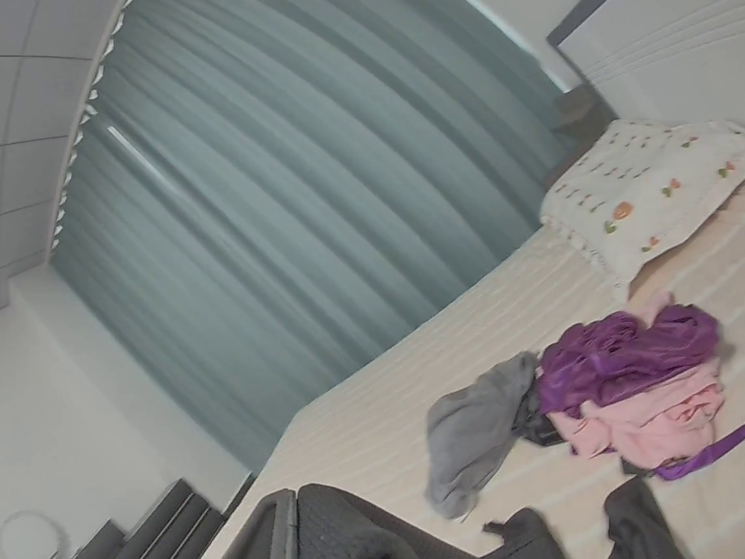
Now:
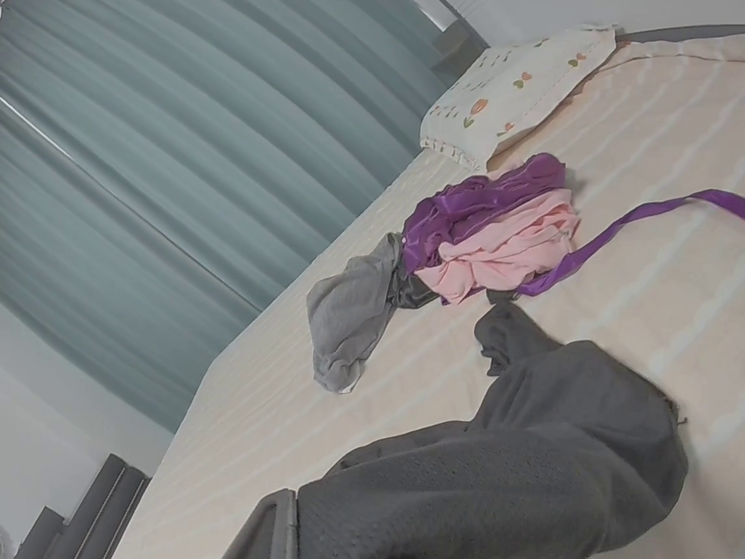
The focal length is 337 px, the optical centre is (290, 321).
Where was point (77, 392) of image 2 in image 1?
[158, 413]
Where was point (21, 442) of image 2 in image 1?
[97, 451]
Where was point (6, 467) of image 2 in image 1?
[78, 473]
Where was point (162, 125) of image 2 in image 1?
[270, 173]
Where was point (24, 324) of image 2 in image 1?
[115, 341]
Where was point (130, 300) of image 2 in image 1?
[222, 336]
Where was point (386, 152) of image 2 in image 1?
[499, 217]
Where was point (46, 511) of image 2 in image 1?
[110, 523]
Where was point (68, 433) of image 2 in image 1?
[144, 450]
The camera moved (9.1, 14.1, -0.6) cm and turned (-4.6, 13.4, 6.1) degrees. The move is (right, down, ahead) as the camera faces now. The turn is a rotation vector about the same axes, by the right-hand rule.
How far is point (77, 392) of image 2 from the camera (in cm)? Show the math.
Same point in image 1: (158, 413)
Lens distortion: too large to triangulate
Estimated depth ≈ 249.4 cm
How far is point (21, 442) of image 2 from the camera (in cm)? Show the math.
Same point in image 1: (97, 451)
Lens distortion: too large to triangulate
Estimated depth ≈ 220.8 cm
